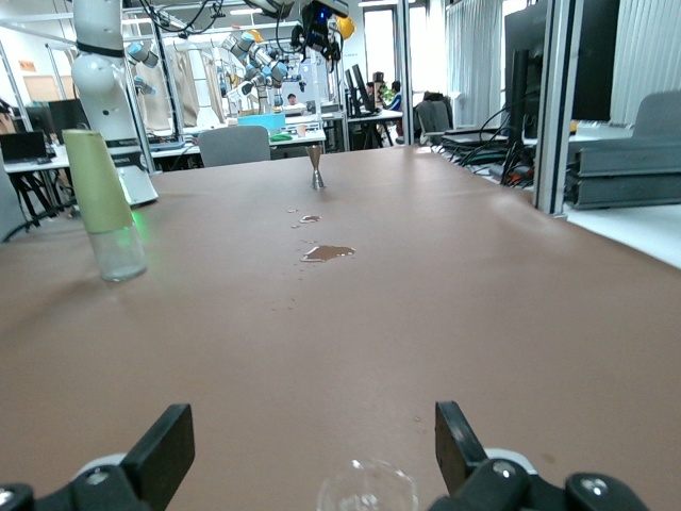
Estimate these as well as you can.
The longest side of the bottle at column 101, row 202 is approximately 236 mm.
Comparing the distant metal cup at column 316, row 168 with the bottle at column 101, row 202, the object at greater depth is the distant metal cup.
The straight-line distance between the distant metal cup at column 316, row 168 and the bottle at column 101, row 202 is 701 mm.
